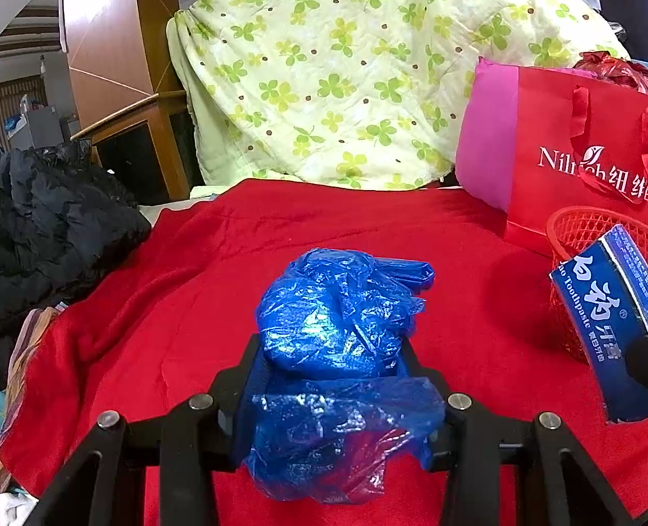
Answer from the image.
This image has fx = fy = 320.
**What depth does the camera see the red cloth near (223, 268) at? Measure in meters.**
0.637 m.

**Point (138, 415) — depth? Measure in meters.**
0.345 m from the camera.

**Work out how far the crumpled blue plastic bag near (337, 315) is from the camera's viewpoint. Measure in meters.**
I'd say 0.105 m.

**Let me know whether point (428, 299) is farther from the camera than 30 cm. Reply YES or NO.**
YES

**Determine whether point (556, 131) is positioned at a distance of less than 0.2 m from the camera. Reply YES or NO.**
NO

